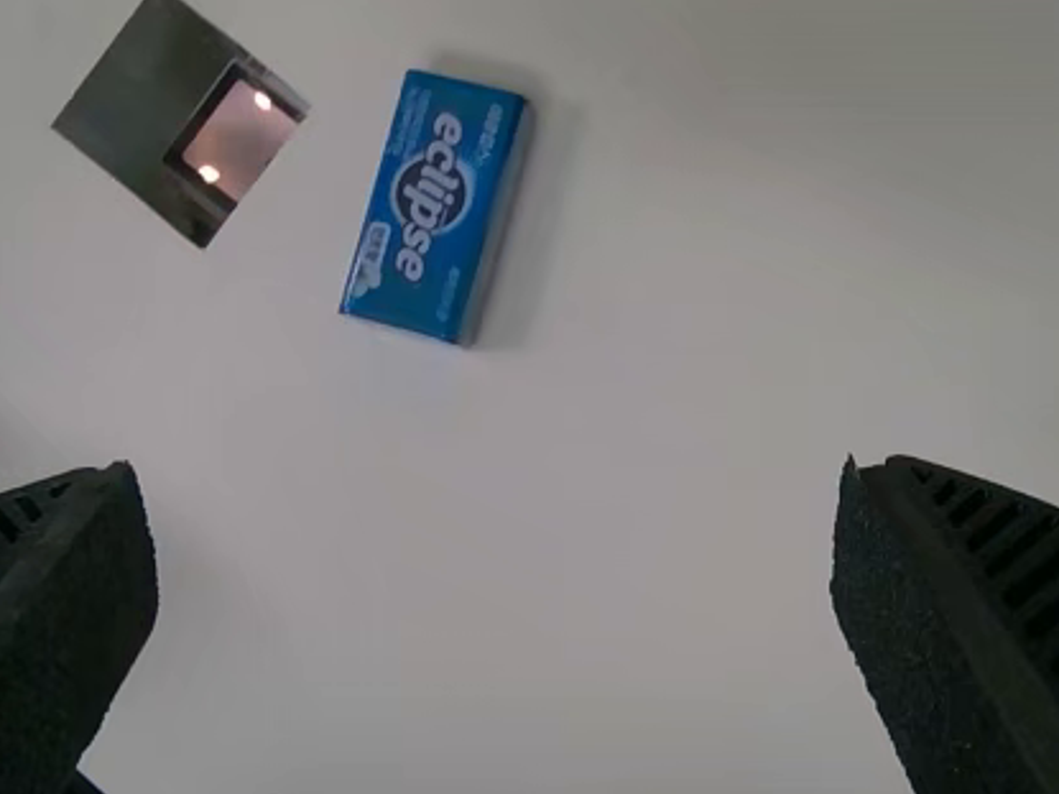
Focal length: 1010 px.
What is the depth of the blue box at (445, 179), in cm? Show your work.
Real span ≈ 7.3 cm
Edges: (405, 327), (472, 83)
Apparent span = √((472 - 405)² + (327 - 83)²) = 253 px
Distance = focal length · real span / apparent span = 1010 · 7.3 / 253 = 29.1 cm
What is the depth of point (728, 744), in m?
0.299
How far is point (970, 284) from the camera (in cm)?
29.3
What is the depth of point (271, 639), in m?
0.317
